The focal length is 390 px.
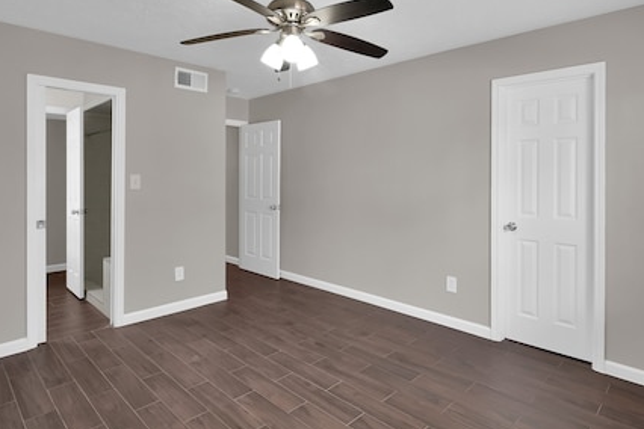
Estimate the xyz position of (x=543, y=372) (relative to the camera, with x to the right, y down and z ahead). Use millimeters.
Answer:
(1524, 1076, 2895)

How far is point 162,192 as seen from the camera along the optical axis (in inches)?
145

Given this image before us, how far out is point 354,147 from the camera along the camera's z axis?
14.1 ft

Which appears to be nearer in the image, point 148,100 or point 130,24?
point 130,24

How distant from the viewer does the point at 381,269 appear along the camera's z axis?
415cm

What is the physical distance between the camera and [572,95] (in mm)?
2904

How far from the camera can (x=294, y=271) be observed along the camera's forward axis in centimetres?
508

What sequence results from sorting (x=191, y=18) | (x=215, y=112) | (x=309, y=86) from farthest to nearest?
(x=309, y=86) > (x=215, y=112) > (x=191, y=18)

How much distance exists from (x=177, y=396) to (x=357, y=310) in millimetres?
2035

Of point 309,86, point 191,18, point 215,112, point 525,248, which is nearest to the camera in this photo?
point 191,18

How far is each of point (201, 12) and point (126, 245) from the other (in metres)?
2.13

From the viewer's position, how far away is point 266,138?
516cm

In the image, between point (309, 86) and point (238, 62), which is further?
point (309, 86)

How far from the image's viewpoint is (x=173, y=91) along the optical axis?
3661 mm

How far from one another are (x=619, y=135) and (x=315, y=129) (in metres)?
2.92

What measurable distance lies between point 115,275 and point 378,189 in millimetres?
2637

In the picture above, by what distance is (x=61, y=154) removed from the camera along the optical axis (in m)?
5.30

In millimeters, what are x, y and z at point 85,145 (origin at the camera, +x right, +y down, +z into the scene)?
(-2545, -748, 4033)

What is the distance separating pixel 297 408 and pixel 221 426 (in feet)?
1.43

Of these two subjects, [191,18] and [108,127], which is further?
[108,127]

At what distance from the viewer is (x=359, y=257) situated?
14.3 feet

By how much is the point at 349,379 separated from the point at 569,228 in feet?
6.42

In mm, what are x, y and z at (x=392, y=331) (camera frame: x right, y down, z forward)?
(600, 1002, 3549)
